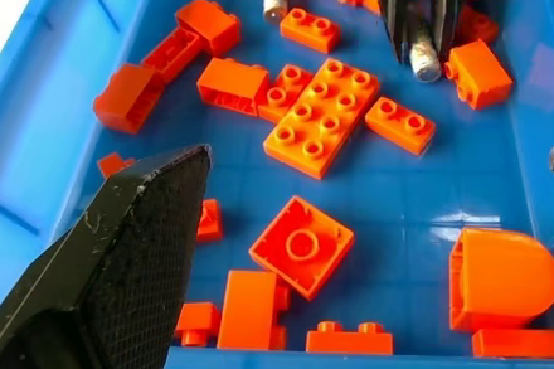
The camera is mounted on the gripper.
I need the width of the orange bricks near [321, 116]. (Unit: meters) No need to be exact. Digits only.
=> 0.03
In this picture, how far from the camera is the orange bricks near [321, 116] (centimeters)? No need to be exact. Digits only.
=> 23
